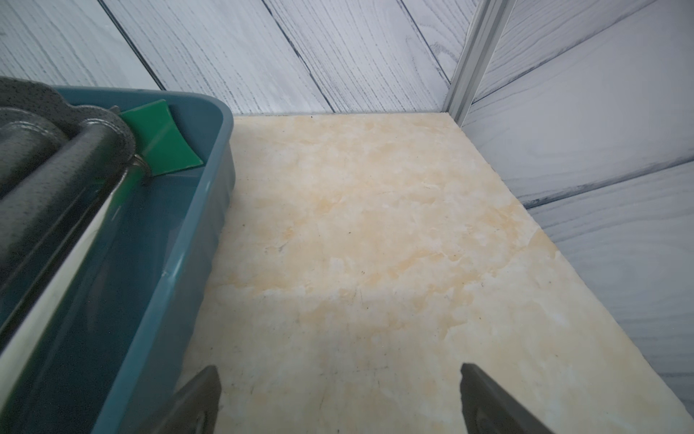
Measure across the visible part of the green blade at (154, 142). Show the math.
Real size ≈ 4.5 cm
Edge pixels: (138, 153), (178, 128)
Size in pixels = √((178 - 138)² + (153 - 128)²) = 47 px
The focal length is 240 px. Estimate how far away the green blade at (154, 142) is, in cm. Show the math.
Distance = focal length · real size / size in pixels = 240 · 4.5 / 47 = 23.0 cm
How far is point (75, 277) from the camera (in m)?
0.140
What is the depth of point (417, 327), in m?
0.178
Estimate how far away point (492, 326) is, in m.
0.183
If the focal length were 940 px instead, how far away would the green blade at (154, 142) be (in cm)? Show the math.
Distance = focal length · real size / size in pixels = 940 · 4.5 / 47 = 90.0 cm
